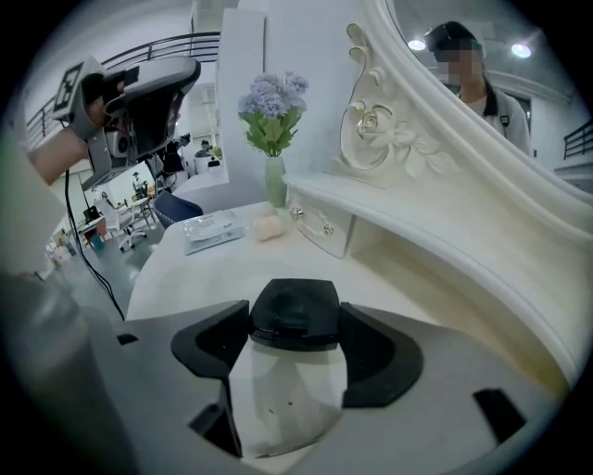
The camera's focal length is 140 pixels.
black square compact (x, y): (x=297, y=314)
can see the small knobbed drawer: Yes.
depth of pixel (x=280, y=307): 99 millimetres.
